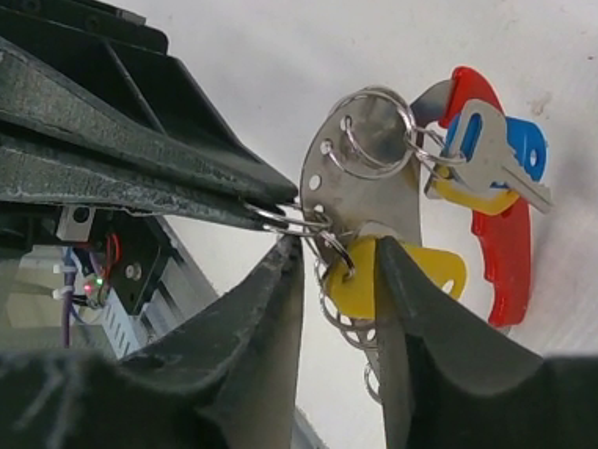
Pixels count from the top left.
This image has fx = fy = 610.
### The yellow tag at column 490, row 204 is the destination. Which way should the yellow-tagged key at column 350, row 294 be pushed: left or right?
right

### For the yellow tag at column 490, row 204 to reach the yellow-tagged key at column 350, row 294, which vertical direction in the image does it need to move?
down

